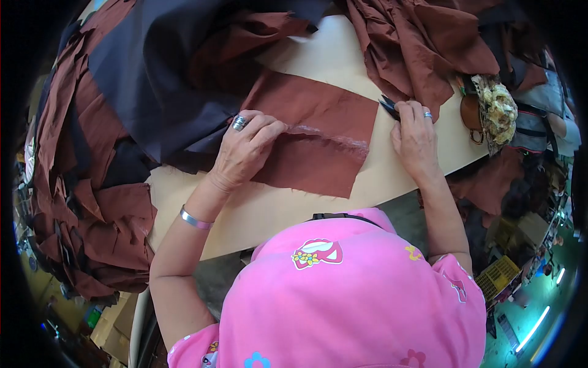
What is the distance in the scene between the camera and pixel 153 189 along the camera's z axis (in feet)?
0.93

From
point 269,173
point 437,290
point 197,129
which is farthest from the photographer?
point 269,173

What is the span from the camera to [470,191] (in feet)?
1.34

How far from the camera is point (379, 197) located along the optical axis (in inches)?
12.39

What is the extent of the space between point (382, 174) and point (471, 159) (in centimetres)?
26.0

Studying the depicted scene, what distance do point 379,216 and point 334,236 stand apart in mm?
129

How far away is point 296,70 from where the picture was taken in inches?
8.80

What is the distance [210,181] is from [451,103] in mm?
438

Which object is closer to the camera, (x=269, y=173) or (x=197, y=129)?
(x=197, y=129)

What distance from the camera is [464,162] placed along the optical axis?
0.961 feet

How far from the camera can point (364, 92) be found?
238 millimetres

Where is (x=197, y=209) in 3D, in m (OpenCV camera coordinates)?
(-0.139, 0.022, 0.226)

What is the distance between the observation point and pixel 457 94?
23.2cm

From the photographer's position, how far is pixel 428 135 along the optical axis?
0.20 meters

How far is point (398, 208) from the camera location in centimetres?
120.0

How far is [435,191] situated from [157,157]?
399 millimetres

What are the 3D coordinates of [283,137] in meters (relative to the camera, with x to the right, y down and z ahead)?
(-0.024, -0.077, 0.253)

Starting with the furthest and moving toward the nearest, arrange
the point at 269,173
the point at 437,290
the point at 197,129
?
the point at 269,173
the point at 197,129
the point at 437,290

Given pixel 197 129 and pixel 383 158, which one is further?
pixel 383 158

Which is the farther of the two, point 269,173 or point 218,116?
point 269,173

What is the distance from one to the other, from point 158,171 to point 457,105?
0.58m

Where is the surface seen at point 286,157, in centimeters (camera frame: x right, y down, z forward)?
(-2.2, -5.1, 27.1)

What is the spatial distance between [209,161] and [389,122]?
0.28 meters
